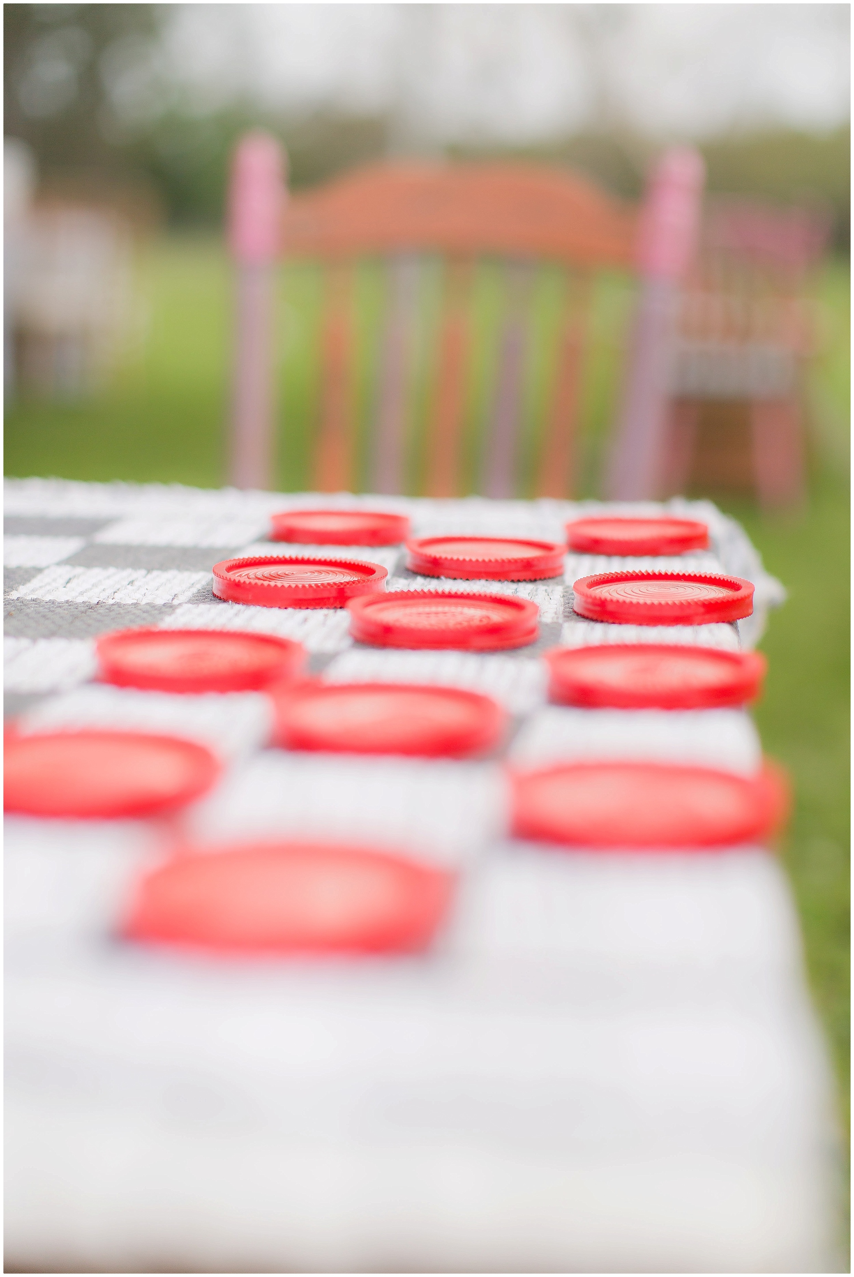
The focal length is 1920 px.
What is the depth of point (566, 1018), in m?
0.766
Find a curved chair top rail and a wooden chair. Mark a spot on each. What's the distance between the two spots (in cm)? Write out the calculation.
Curved chair top rail: at (462, 216), depth ≈ 177.8 cm
Wooden chair: at (403, 244), depth ≈ 179.8 cm
Offset in the image plane ≈ 5.9 cm
Depth offset = 179.8 - 177.8 = 2.0 cm
Distance = √(offset in the image plane² + depth offset²) = √(5.9² + 2.0²) = 6.2 cm
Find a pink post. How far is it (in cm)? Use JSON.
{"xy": [255, 302], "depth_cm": 179.9}
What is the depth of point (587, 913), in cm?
79.5
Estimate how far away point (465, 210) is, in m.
1.776
